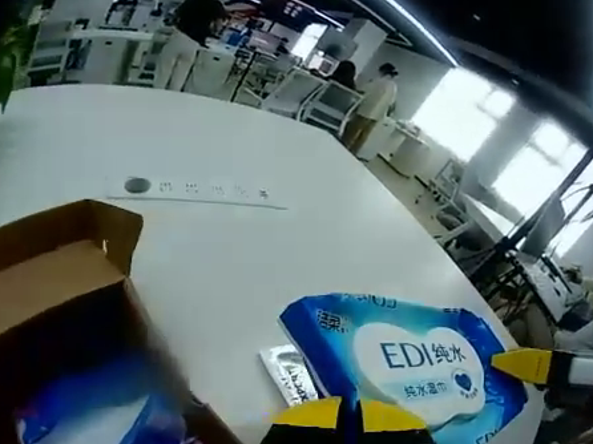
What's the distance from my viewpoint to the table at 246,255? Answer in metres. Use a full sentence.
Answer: In camera coordinates, the table at 246,255 has a depth of 0.347 metres.
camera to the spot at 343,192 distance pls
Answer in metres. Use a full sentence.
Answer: Along the camera's viewing axis, the spot at 343,192 is 0.645 metres out.
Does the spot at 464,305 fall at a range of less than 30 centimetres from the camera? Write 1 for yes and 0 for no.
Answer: 0
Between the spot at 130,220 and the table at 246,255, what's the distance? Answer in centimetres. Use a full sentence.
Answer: The real-world distance between the spot at 130,220 and the table at 246,255 is approximately 19.3 centimetres.
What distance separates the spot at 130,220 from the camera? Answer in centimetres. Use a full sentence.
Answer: The estimated depth of the spot at 130,220 from the camera is 16.6 centimetres.
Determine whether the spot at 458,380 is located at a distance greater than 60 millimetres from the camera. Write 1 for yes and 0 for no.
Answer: 1
